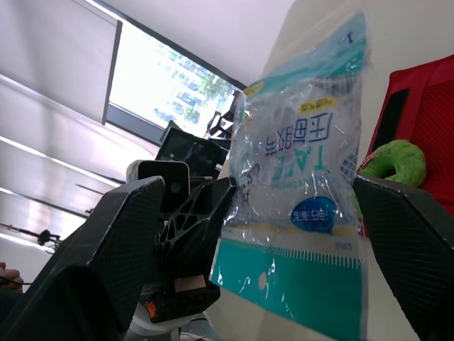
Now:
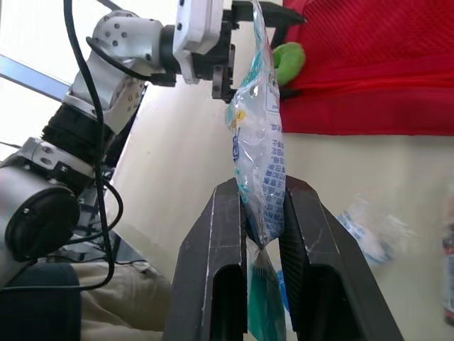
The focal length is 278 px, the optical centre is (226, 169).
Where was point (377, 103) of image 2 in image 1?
out of view
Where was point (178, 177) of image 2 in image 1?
hidden
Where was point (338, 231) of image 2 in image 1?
on the gripper
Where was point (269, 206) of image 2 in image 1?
moved
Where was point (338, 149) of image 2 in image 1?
out of view
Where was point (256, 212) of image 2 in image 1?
moved
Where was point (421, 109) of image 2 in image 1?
out of view
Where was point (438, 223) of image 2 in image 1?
out of view
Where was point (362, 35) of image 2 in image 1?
out of view
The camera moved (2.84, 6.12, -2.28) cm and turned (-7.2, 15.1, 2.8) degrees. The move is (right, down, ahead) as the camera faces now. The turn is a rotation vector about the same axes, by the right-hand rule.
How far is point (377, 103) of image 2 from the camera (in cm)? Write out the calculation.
In image 1: out of view, so can't triangulate
Estimated depth: about 19.6 cm
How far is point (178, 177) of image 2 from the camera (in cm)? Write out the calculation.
In image 1: hidden, so can't triangulate
Estimated depth: about 40.6 cm
